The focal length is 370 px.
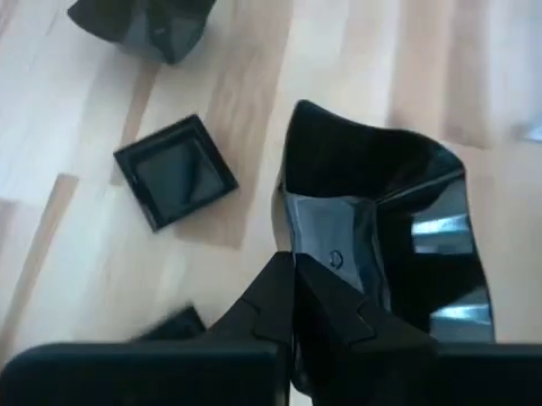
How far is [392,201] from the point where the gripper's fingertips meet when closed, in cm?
5.5

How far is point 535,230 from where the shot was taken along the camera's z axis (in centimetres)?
27.3

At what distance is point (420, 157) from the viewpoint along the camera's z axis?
13.9cm

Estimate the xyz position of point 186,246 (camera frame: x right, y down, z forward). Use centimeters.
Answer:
(-5.6, 2.9, 24.3)

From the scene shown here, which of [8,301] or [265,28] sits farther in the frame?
[265,28]

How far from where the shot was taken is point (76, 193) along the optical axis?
244 mm

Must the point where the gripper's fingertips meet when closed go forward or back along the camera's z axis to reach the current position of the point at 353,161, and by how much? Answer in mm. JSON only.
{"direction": "forward", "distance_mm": 27}

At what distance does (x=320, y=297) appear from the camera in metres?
0.077

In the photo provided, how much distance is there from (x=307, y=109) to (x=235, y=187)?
124mm

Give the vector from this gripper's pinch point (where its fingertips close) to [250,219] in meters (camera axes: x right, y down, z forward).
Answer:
(-0.021, -0.008, 0.143)

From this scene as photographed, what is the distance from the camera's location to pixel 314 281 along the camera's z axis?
0.278 feet

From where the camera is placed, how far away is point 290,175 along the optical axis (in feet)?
0.424

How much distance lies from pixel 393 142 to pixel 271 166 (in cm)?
13.6

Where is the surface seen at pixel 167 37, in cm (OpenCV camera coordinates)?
(-7.4, -11.9, 26.1)

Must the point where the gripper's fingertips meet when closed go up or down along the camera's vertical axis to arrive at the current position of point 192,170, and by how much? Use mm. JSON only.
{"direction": "up", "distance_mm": 41}

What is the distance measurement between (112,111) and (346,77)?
179 mm

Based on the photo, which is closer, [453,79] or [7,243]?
[7,243]

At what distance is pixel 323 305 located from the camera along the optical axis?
0.240ft

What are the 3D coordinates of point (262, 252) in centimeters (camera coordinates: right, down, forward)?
(-0.6, 3.3, 24.8)

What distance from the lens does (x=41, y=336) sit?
0.219 m

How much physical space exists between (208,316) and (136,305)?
0.046 meters

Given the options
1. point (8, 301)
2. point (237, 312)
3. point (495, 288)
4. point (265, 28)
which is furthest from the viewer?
point (265, 28)

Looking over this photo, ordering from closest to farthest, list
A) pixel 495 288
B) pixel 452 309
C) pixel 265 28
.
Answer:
1. pixel 452 309
2. pixel 495 288
3. pixel 265 28

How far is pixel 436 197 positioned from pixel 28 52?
0.298 meters

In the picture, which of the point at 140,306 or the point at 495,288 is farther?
the point at 495,288

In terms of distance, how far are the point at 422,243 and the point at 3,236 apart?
249 millimetres

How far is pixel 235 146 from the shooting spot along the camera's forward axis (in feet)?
0.872
